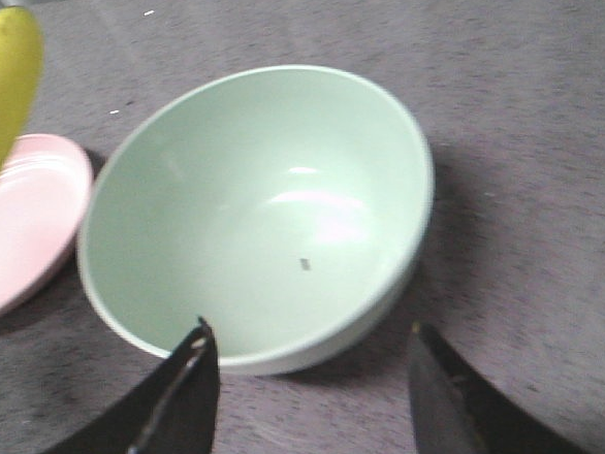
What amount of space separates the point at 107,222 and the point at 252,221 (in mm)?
99

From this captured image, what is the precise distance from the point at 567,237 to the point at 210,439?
0.900 ft

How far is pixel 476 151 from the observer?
14.33 inches

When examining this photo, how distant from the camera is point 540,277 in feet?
0.985

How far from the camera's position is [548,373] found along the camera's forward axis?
0.885 feet

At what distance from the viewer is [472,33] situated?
43.5 centimetres

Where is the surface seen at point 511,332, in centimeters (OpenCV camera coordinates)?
(11.8, 6.0, 28.6)

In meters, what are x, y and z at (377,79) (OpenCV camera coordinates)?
(0.064, -0.126, 0.433)

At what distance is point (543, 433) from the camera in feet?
0.238

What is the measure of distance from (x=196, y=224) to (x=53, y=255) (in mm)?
137

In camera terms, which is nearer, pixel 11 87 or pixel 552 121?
pixel 11 87

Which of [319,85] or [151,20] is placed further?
[151,20]

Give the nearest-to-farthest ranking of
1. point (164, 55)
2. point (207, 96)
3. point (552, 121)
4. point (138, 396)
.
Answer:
point (138, 396) < point (207, 96) < point (552, 121) < point (164, 55)

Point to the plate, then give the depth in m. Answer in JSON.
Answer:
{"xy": [26, 224], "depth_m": 0.438}

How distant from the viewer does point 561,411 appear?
0.258 metres

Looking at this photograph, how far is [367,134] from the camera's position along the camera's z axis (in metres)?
0.312

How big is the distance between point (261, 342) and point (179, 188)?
121mm

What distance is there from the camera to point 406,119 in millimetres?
267
